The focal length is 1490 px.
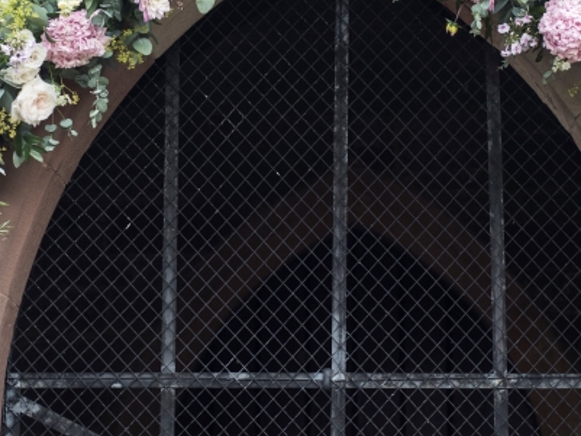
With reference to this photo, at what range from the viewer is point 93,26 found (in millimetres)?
3685

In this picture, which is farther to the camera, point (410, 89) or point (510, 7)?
point (410, 89)

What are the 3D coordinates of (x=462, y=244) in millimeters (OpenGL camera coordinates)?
(586, -88, -5051)

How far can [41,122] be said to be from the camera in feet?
12.6

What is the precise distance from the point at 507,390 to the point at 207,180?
3.45ft

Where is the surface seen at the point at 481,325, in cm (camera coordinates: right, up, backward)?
(69, -39, -538)

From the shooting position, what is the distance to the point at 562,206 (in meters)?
4.46

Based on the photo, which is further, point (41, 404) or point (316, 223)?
point (316, 223)

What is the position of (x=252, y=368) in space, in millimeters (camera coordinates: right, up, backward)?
(-136, -544, -5420)

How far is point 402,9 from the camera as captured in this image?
14.3 ft

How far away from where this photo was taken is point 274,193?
16.5 ft

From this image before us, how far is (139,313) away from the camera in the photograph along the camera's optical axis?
4.72 meters

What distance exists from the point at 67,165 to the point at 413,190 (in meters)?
1.57

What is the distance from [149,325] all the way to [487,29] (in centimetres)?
161

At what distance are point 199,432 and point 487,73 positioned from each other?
5.58 feet

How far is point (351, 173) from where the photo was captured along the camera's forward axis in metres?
5.08

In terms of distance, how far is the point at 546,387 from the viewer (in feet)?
12.9

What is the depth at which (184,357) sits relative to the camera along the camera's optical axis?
5152 mm

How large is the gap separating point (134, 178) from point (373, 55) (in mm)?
809

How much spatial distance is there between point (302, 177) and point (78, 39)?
4.62ft

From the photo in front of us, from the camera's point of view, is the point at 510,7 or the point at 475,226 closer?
the point at 510,7
